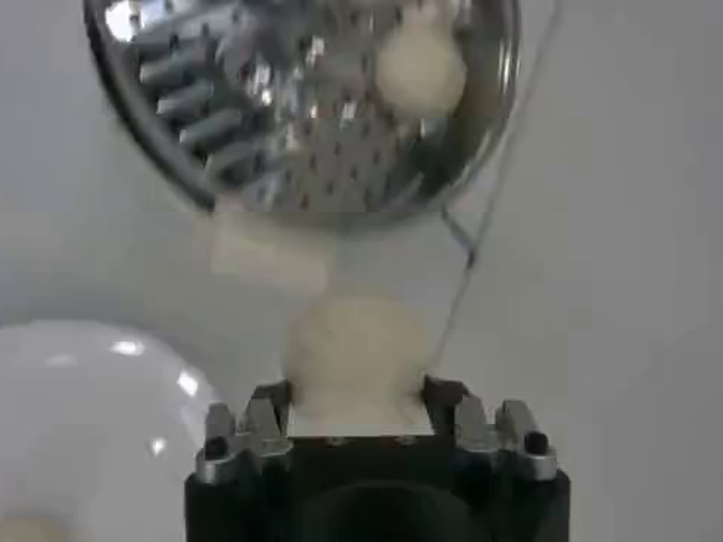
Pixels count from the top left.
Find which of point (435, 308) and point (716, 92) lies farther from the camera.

point (716, 92)

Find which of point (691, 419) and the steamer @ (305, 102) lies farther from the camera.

point (691, 419)

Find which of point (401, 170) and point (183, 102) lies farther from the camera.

point (401, 170)

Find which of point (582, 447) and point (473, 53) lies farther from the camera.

point (582, 447)

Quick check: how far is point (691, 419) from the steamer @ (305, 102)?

81 cm

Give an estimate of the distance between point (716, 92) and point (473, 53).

65 cm

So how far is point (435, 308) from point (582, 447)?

32 cm

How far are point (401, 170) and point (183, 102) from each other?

18 cm

